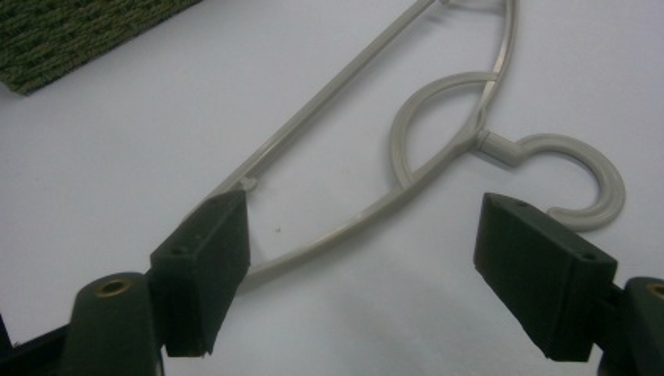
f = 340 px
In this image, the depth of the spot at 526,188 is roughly 194 mm.
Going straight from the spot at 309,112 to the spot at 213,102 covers 81 mm.
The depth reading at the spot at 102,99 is 278 mm.
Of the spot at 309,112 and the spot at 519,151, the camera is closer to the spot at 519,151.
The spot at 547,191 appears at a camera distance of 192 mm.
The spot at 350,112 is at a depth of 242 mm.
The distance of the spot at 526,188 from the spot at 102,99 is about 320 mm.
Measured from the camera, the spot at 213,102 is 263 mm away.
